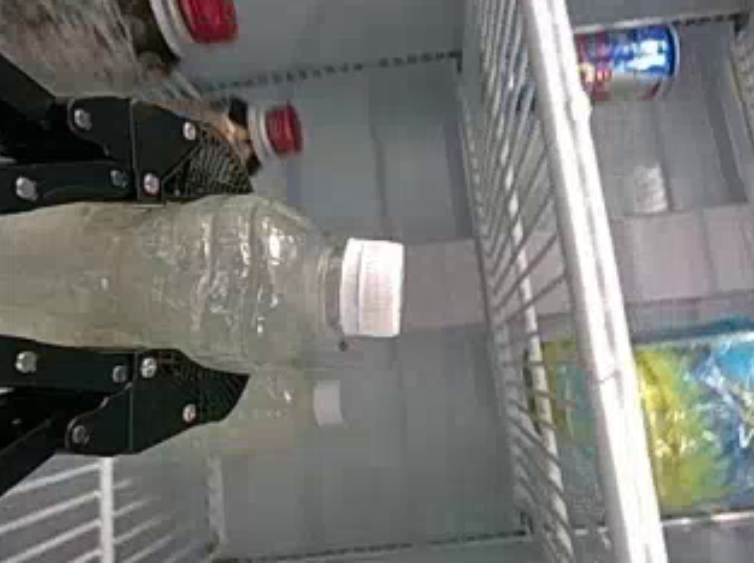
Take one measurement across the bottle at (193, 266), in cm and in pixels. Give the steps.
Physical size: about 4.4 cm
Endpoints: (193, 203), (193, 359)
Size in the image = 359 - 203 = 156 px
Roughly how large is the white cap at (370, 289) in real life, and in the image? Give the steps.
Physical size: about 2.8 cm
Endpoints: (368, 334), (374, 241)
Size in the image = sqrt((374 - 368)^2 + (334 - 241)^2) = 93 px
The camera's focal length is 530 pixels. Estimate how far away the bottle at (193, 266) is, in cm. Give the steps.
Depth = focal length * physical size / size in the image = 530 * 4.4 / 156 = 14.9 cm
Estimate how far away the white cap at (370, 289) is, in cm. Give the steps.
Depth = focal length * physical size / size in the image = 530 * 2.8 / 93 = 16.0 cm
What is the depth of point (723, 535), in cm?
40.9
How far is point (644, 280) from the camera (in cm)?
50.0
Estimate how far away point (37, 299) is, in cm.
14.3
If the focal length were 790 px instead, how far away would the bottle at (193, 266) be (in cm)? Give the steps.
Depth = focal length * physical size / size in the image = 790 * 4.4 / 156 = 22.3 cm
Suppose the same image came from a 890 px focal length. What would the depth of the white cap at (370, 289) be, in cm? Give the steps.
Depth = focal length * physical size / size in the image = 890 * 2.8 / 93 = 26.8 cm
